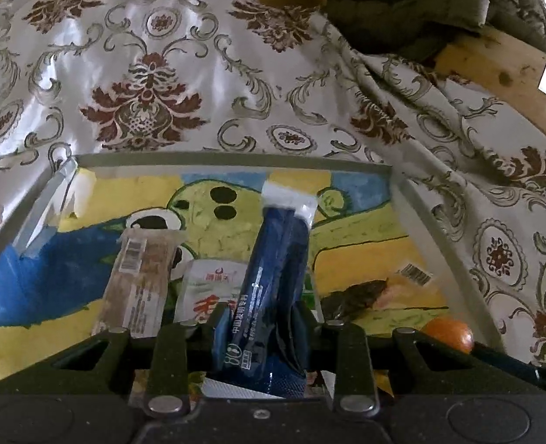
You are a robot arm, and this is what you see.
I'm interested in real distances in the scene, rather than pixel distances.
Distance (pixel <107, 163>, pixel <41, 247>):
0.120m
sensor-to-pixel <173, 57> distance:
0.428m
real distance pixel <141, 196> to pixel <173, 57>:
0.258m
